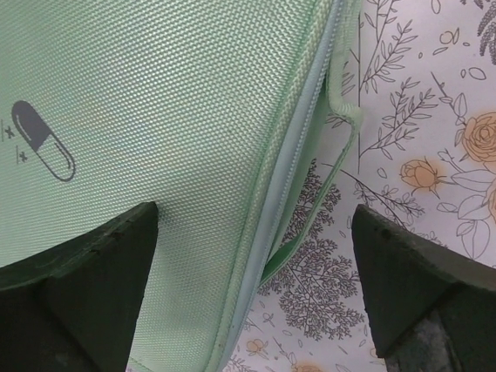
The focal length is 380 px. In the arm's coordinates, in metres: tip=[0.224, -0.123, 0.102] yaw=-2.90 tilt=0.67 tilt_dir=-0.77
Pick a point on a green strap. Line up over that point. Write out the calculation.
Green strap: pixel (344, 110)
Spot straight below the gripper: (252, 213)
Gap right in the image ≈ 0.019 m
Gap up in the image ≈ 0.029 m
Image right, in the arm's axes = (cos(yaw), sin(yaw)) = (cos(-2.90), sin(-2.90)) = (-0.971, -0.239)
Image up, in the arm's axes = (-sin(yaw), cos(yaw)) = (0.239, -0.971)
Move = gap right * image right + gap up * image up = 0.019 * (-0.971, -0.239) + 0.029 * (0.239, -0.971) = (-0.012, -0.033) m
Target = tip + move = (0.224, -0.123) + (-0.012, -0.033) = (0.212, -0.156) m
Length of the move = sqrt((-0.012)^2 + (-0.033)^2) = 0.035 m
Lined up already (within 0.02 m)? 0.035 >= 0.02, so no
